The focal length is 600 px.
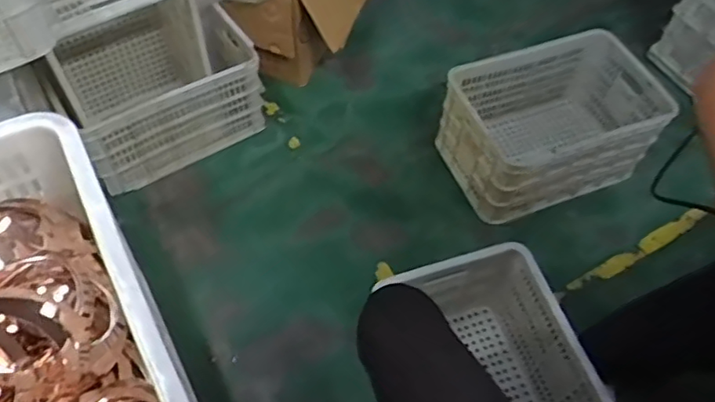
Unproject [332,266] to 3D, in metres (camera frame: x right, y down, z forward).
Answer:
(-0.063, 0.167, 1.543)

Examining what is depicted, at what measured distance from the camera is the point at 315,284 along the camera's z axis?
147.6 cm

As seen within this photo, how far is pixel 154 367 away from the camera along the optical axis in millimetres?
463

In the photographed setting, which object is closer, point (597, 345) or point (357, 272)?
point (597, 345)

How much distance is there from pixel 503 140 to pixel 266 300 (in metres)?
0.90

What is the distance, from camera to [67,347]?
489mm

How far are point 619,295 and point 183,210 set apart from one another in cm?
123.4

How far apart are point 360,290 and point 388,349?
819 millimetres

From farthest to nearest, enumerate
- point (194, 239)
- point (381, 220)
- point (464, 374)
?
1. point (381, 220)
2. point (194, 239)
3. point (464, 374)

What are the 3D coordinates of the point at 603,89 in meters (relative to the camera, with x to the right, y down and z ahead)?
(0.716, -0.323, 1.758)

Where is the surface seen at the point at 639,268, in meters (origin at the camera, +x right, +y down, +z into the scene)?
(0.726, 0.173, 1.556)

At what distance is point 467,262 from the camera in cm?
132.3

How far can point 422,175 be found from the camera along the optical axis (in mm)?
1737

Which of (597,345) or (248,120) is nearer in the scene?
(597,345)

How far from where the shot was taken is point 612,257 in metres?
1.67

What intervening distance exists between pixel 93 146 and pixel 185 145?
25.4 centimetres

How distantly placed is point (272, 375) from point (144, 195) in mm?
652

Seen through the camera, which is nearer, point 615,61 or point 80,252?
point 80,252

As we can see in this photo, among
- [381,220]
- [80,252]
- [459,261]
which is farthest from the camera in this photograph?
[381,220]

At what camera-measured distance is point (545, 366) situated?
51.92 inches

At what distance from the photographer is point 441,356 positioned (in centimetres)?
70.3

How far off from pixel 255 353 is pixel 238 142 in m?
0.67

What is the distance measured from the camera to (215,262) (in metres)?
1.42
